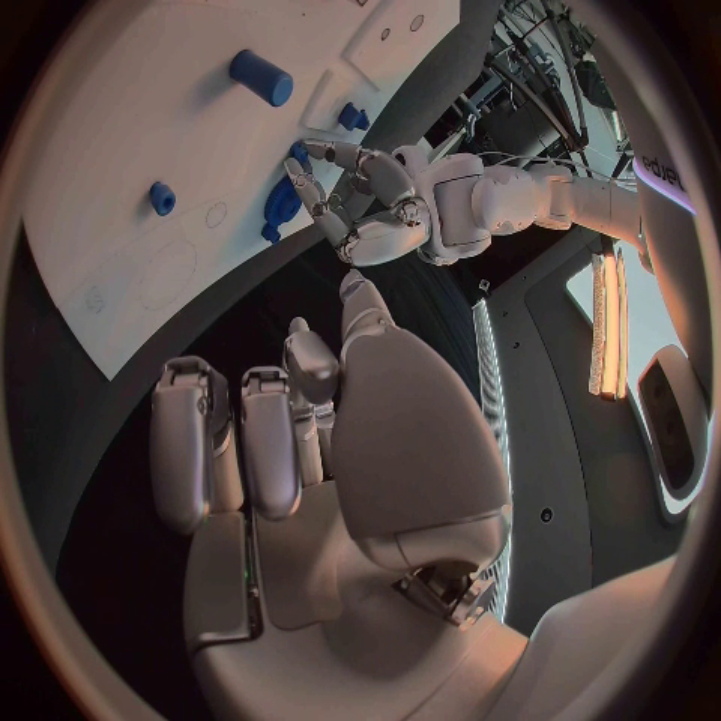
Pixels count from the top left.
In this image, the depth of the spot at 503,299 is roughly 2.7 metres.
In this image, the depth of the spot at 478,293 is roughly 2.9 metres.
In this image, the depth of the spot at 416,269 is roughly 1.7 metres.
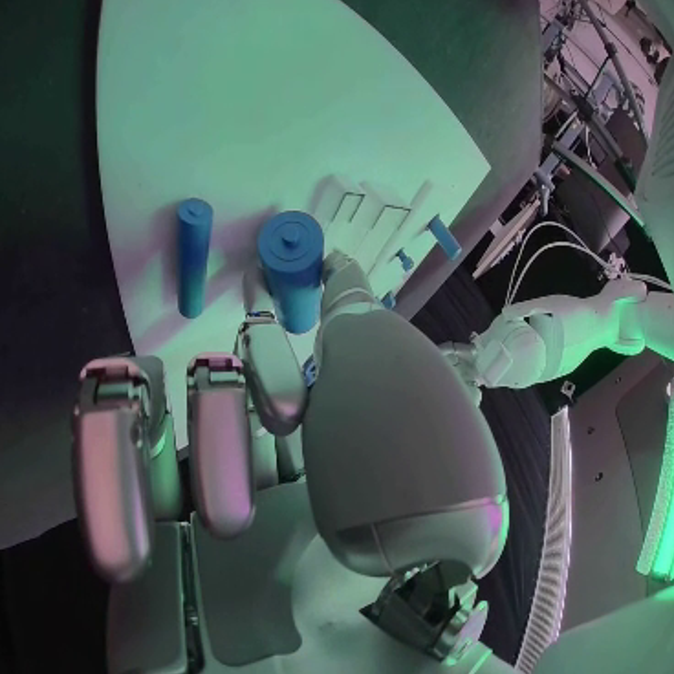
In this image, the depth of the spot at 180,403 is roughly 0.2 metres.
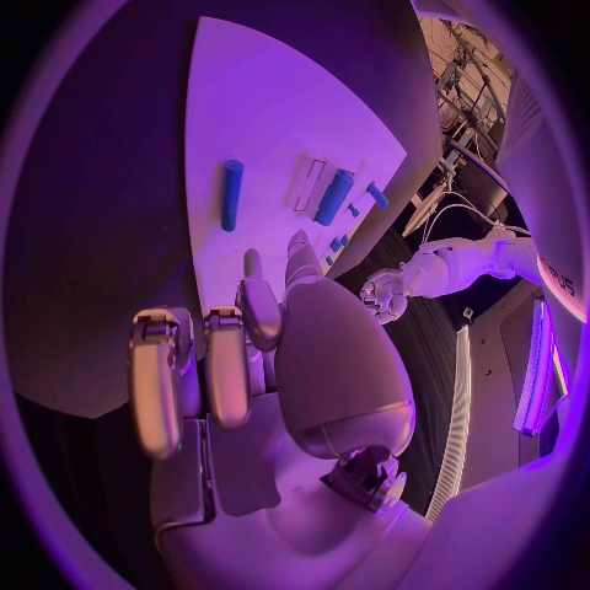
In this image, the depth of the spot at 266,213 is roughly 0.2 metres.
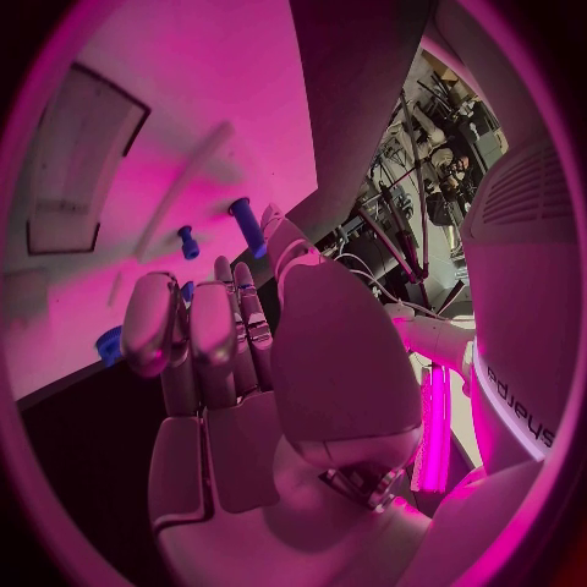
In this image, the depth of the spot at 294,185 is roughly 0.2 metres.
